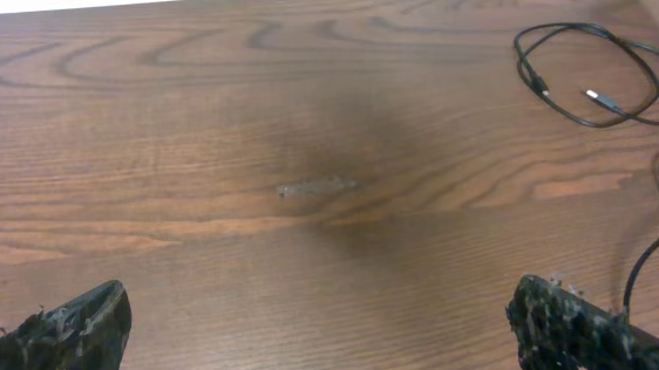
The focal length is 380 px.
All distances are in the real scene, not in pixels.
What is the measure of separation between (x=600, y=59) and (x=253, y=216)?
0.488m

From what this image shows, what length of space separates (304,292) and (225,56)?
0.306 metres

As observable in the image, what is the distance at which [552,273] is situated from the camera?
375 mm

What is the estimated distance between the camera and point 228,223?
14.80 inches

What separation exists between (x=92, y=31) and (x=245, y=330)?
0.428 m

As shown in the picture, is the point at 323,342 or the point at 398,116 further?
the point at 398,116

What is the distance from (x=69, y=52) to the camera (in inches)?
18.06

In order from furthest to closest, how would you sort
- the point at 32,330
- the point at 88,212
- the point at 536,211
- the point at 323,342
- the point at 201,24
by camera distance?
1. the point at 201,24
2. the point at 536,211
3. the point at 88,212
4. the point at 323,342
5. the point at 32,330

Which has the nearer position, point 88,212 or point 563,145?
point 88,212

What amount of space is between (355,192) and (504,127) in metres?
0.197

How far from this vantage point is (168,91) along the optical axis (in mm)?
442

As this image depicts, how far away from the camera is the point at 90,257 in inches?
13.87

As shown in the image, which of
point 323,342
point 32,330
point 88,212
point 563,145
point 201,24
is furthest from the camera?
point 201,24

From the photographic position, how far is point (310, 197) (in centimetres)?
39.4

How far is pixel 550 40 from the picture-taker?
516 millimetres

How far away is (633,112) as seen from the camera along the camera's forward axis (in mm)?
461

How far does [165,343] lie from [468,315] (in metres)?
0.271

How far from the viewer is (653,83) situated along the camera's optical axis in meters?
0.491

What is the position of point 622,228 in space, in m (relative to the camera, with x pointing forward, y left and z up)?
(0.399, -0.299, -0.045)

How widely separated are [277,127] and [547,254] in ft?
1.011

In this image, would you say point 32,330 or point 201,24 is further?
point 201,24

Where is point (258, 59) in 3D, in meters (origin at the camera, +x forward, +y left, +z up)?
(0.472, 0.089, 0.158)

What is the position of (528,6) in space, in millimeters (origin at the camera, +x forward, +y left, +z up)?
(543, -280, 253)
